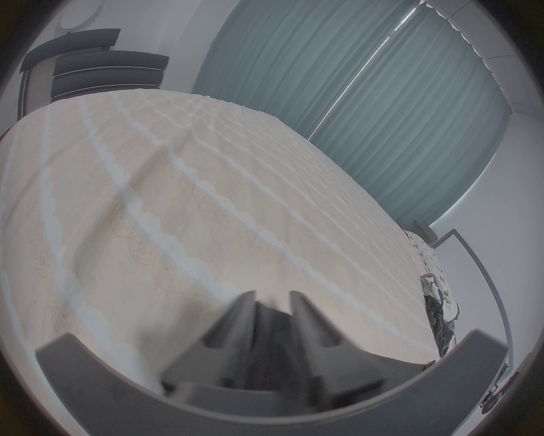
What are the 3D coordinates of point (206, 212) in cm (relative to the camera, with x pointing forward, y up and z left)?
(13.9, 0.6, 6.5)

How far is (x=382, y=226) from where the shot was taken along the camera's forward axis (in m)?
0.566

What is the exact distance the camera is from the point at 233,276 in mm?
114

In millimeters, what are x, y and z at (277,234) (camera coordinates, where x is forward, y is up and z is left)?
(174, -19, -7)

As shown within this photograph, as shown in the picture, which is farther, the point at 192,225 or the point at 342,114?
the point at 342,114

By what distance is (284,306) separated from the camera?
11.8cm

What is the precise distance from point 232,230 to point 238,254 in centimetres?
2.7

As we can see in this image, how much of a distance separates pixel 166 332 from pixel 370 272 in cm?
31.6

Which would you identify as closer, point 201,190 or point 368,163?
point 201,190

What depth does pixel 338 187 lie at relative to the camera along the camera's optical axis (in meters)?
0.509

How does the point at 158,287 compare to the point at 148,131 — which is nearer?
the point at 158,287

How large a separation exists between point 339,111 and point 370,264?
4.729 feet

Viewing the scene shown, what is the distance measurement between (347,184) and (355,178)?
851 millimetres

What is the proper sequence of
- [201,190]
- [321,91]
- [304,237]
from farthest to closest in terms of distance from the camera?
1. [321,91]
2. [304,237]
3. [201,190]

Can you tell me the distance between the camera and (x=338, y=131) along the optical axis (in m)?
1.202

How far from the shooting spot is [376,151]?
3.776 ft

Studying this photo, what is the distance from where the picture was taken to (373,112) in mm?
992

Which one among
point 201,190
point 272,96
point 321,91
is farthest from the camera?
point 272,96

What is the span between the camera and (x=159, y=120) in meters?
0.198

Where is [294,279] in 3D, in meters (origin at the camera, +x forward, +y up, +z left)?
(0.144, -0.063, -0.023)

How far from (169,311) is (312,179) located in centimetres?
40.0

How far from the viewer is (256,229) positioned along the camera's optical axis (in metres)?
0.161

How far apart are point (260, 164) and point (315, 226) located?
0.156m
